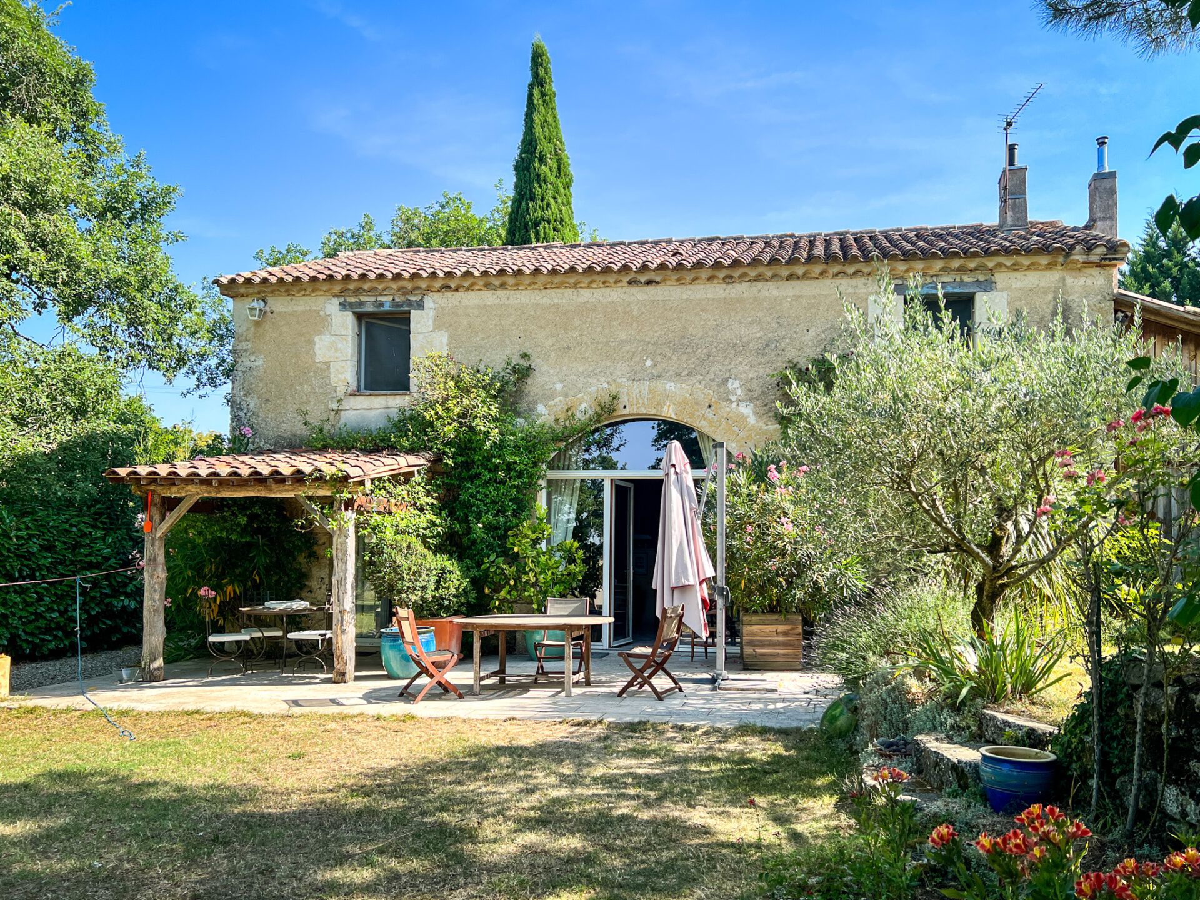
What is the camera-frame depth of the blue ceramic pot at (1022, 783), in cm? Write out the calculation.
Opposite edges: (979, 774), (1055, 774)
Real span parallel to the image plane ≈ 32.7 cm
Apparent span = 1055 - 979 = 76 px
Focal length ≈ 860 px
Distance from the camera = focal length × real span / apparent span = 860 × 32.7 / 76 = 370.0 cm
